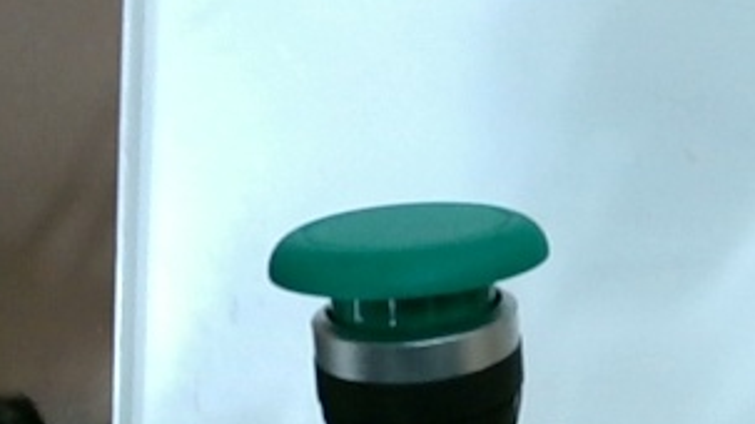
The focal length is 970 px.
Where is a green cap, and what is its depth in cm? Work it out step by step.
Location: (409, 250)
Endpoints: (273, 279), (539, 262)
Apparent size = sqrt((539 - 273)**2 + (279 - 262)**2) = 267 px
Actual size ~ 3.7 cm
Distance from the camera = focal length * actual size / apparent size = 970 * 3.7 / 267 = 13.4 cm
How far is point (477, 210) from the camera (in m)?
0.14
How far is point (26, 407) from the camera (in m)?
0.28
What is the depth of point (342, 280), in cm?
12.7
